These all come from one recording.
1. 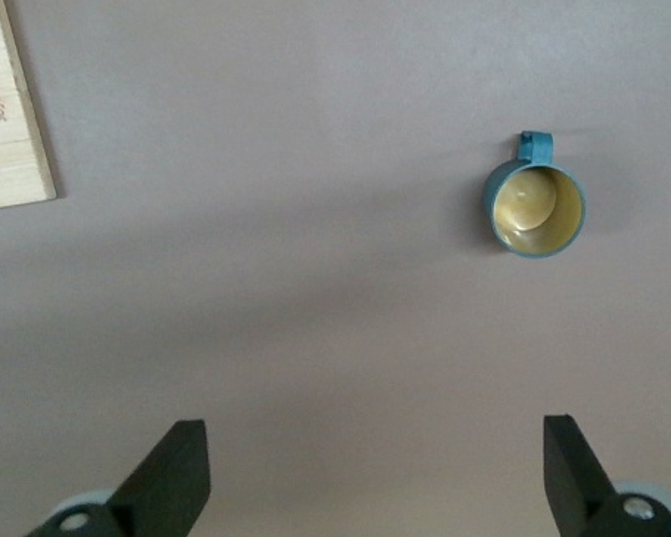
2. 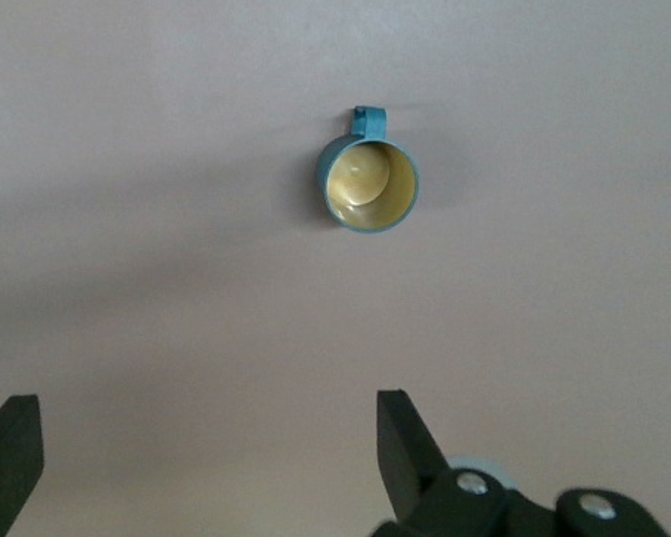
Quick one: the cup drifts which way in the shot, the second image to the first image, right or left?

right

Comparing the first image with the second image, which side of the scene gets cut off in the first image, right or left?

right

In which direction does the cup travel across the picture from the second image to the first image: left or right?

right

